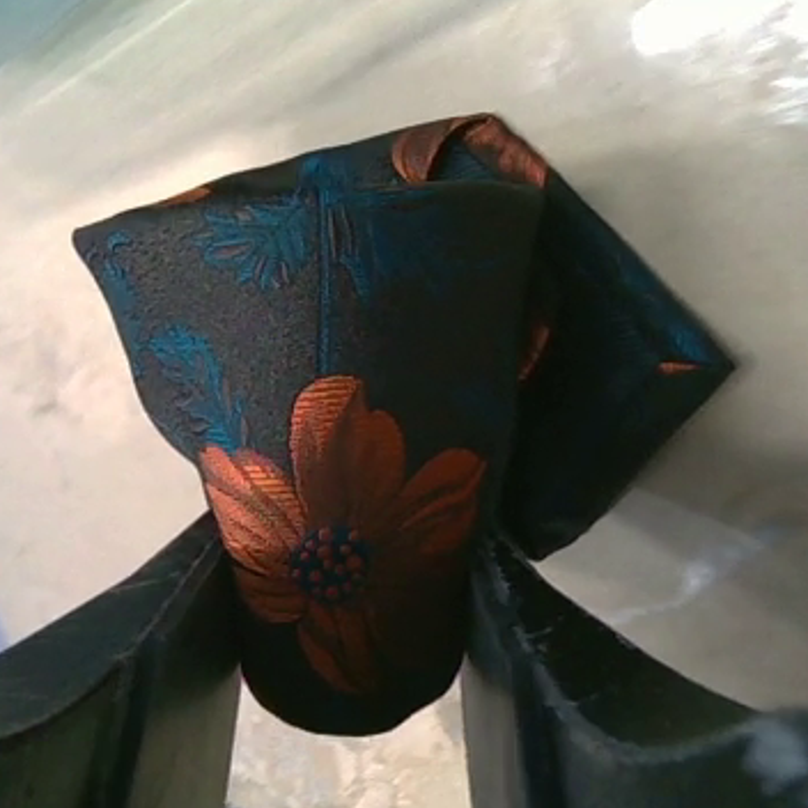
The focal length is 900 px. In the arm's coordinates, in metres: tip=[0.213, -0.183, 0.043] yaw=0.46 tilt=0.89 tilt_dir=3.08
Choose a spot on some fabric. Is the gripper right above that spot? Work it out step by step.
Fabric: pixel (405, 356)
Where the gripper would land: (491, 457)
Error right in the image ≈ 0.022 m (measured in the arm's xy plane; from this camera angle, the point appears left of the landing spot)
Error up in the image ≈ 0.042 m
Image right, in the arm's axes = (cos(yaw), sin(yaw)) = (cos(0.46), sin(0.46)) = (0.896, 0.444)
Image up, in the arm's axes = (-sin(yaw), cos(yaw)) = (-0.444, 0.896)
Move = error right × image right + error up × image up = 0.022 × (0.896, 0.444) + 0.042 × (-0.444, 0.896) = (0.001, 0.047) m
Target = tip + move = (0.213, -0.183) + (0.001, 0.047) = (0.214, -0.136) m
Distance to move = √(0.001² + 0.047²) = 0.047 m
Lined up (within 0.02 m)? 0.047 ≥ 0.02, so no
